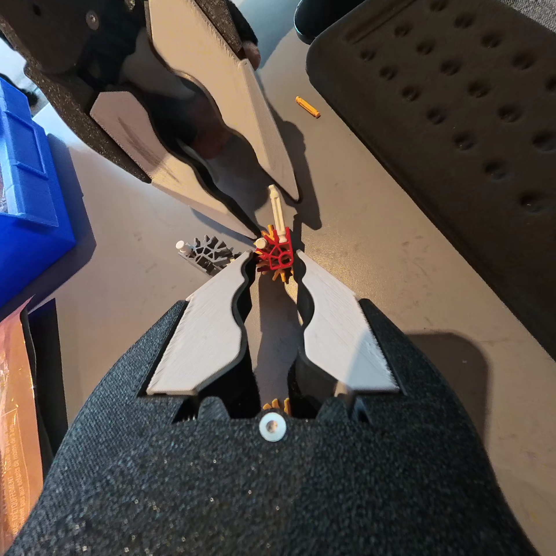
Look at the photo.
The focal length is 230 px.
Where along the depth axis is the blue bin at pixel [27, 180], counting from the camera (cm)? Reply in plain English. -> The depth of the blue bin at pixel [27, 180] is 19.9 cm.
quick q: the red connector at pixel [278, 252] farther from cam than the spot at pixel [96, 364]? Write 1 for yes and 0 for no. -> 0
Need depth of the spot at pixel [482, 345] from the camera. I need it in cm. Reply in plain English. -> The camera sees the spot at pixel [482, 345] at a depth of 11.9 cm.
